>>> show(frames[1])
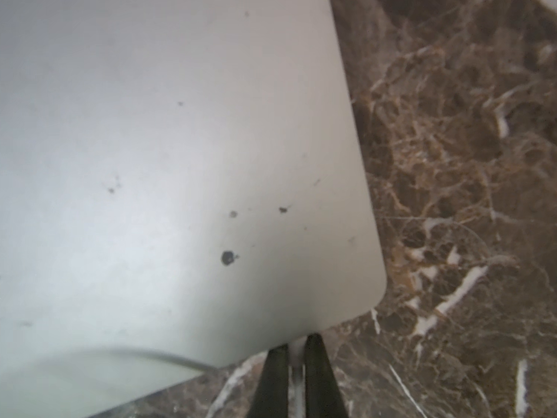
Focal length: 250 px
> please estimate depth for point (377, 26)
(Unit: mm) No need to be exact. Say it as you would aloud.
seventy-six millimetres
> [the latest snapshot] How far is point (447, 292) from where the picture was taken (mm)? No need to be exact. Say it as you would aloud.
ninety-eight millimetres
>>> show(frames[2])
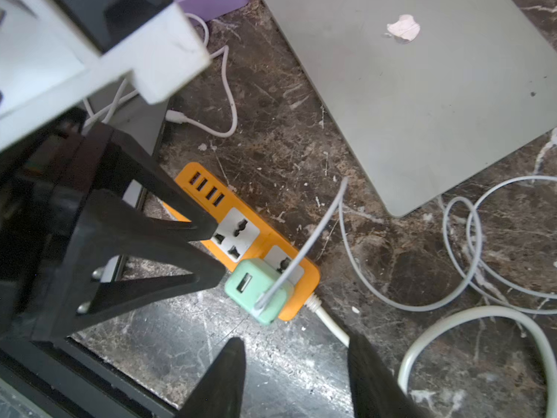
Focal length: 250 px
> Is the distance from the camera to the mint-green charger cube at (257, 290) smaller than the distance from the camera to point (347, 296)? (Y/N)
Y
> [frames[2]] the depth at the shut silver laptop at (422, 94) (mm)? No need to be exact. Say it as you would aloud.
two hundred thirty-one millimetres
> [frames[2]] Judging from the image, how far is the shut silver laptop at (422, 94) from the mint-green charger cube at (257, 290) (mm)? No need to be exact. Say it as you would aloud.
two hundred twenty-seven millimetres
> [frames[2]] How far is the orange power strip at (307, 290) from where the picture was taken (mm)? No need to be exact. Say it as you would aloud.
two hundred three millimetres
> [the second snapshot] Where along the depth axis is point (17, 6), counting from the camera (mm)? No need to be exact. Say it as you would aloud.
eighty-two millimetres
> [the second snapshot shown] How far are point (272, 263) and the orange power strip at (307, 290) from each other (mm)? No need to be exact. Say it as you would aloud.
thirty-seven millimetres
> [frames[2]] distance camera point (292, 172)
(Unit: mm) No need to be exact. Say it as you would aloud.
two hundred fifty-five millimetres
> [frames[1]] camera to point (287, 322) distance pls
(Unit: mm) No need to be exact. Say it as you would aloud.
eighty-one millimetres
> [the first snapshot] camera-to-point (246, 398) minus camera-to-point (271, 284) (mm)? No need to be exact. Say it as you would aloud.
twenty-six millimetres
